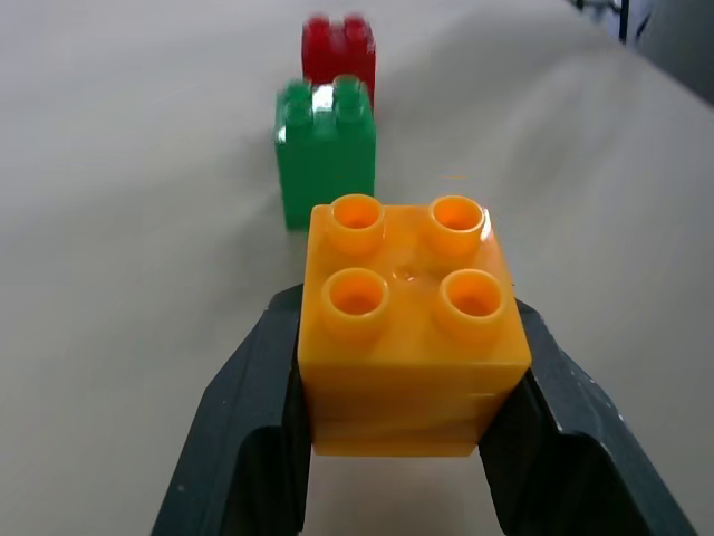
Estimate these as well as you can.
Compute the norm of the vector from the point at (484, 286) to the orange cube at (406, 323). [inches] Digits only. 0.5
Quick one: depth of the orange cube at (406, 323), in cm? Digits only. 6.7
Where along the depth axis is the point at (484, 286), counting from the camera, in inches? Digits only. 2.7
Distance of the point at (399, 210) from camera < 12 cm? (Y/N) Y
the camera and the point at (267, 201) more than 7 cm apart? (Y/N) Y
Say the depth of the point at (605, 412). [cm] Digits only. 6.1
